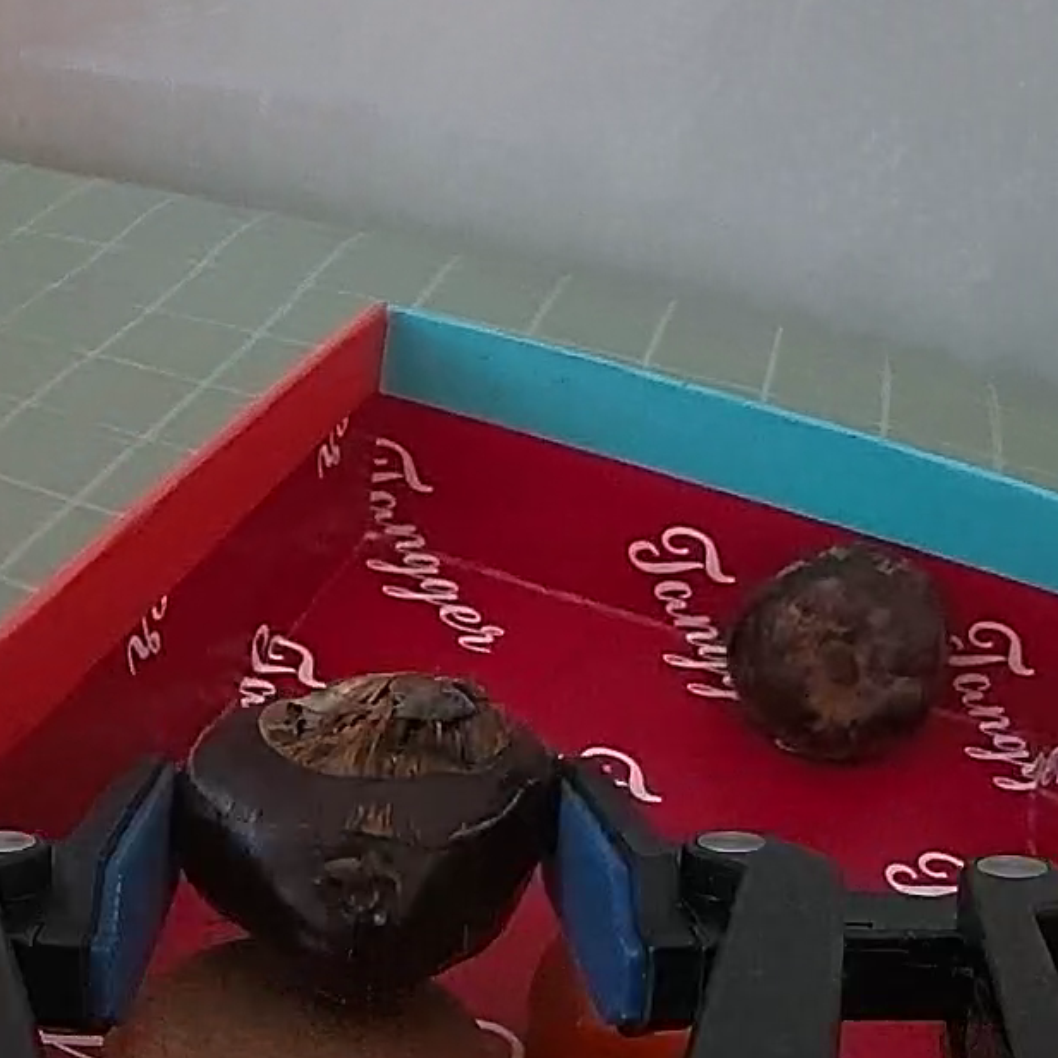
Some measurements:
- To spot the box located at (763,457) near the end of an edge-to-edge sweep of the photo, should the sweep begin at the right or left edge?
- left
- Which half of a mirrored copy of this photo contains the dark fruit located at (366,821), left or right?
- right
